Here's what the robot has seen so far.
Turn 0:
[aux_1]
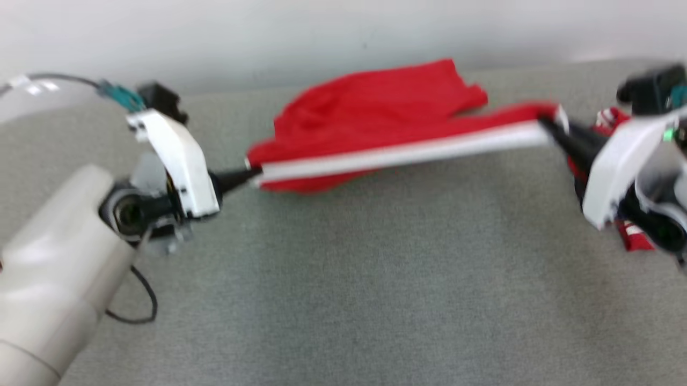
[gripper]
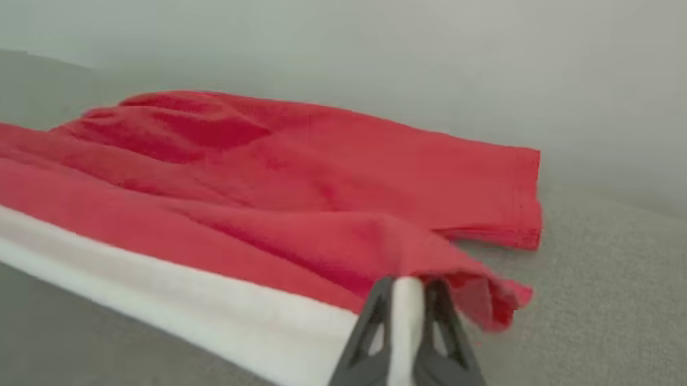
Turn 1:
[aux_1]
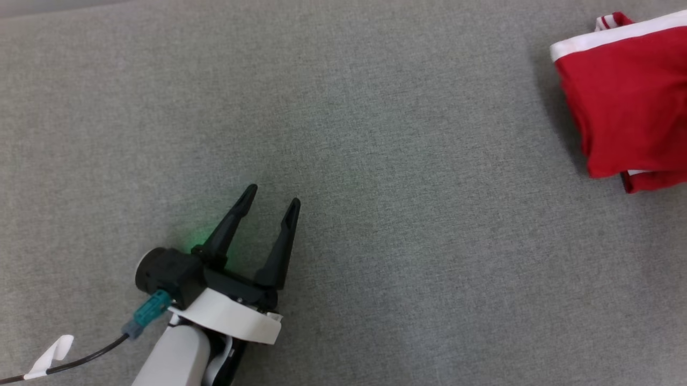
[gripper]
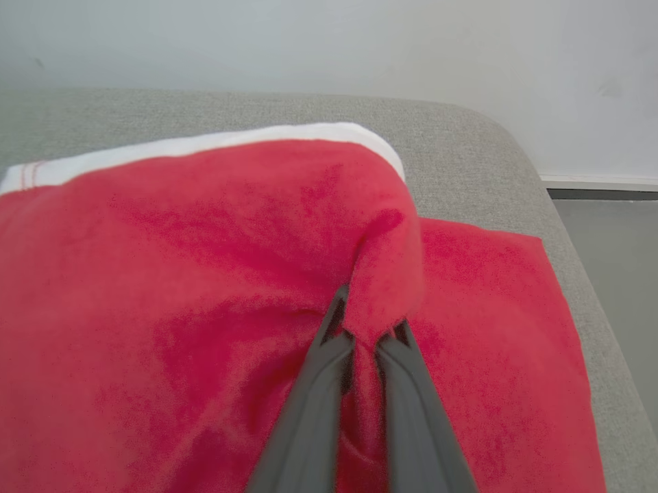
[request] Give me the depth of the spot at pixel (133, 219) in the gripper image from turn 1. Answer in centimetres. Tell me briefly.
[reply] Somewhere near 15.1 cm.
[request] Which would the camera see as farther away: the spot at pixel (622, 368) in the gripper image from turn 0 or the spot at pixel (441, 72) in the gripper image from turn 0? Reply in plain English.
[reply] the spot at pixel (441, 72) in the gripper image from turn 0
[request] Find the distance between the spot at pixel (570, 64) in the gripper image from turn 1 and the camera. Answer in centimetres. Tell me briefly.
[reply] About 43.9 cm.
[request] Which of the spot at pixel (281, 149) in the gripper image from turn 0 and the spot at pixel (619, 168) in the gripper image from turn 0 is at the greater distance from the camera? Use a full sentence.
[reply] I'd go with the spot at pixel (619, 168) in the gripper image from turn 0.
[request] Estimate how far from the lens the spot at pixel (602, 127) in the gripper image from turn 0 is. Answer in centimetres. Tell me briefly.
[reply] It's 45.7 cm away.
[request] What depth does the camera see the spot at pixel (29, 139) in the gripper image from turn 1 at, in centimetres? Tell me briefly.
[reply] Roughly 24.2 cm from the viewpoint.
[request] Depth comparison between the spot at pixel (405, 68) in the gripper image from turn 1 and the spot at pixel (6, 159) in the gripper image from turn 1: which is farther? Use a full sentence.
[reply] The spot at pixel (405, 68) in the gripper image from turn 1 is further away.
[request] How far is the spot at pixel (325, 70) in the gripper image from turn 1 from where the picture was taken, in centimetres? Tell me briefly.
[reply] 43.3 cm or so.
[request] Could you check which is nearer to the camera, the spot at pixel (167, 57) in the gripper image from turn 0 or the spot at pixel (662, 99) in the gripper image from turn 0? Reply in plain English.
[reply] The spot at pixel (662, 99) in the gripper image from turn 0, by the look of it.
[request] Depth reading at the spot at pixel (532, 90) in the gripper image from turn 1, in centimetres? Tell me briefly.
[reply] Somewhere near 47.5 cm.
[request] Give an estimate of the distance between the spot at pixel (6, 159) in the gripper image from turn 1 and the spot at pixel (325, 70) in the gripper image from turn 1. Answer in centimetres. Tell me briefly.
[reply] About 33.1 cm apart.
